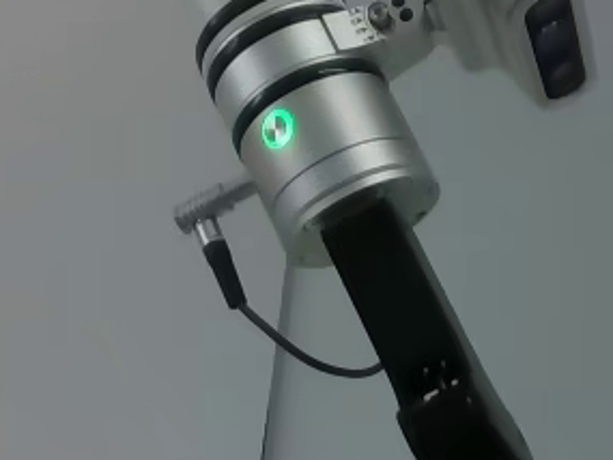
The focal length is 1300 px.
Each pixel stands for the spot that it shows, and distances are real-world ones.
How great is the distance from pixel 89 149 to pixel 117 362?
134 mm

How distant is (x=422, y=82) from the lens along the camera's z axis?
0.814m

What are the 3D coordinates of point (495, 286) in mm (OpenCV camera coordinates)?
(113, 34, 773)

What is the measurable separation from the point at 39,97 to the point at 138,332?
15.7cm

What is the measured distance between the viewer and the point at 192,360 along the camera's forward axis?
84.4cm

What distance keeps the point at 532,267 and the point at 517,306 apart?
0.081ft

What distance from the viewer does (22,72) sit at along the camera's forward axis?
77.8 cm

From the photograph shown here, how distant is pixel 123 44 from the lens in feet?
2.648

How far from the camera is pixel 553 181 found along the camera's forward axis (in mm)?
761

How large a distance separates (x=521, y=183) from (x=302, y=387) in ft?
0.691

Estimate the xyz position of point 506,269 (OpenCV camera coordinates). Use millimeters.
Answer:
(119, 24, 771)

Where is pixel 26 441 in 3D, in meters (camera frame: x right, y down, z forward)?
(-0.169, 0.128, 0.792)

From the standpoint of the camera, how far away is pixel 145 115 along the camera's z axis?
816 millimetres

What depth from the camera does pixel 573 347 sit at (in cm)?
74.5

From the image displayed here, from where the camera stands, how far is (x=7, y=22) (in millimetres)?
773

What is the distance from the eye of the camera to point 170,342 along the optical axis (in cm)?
83.6
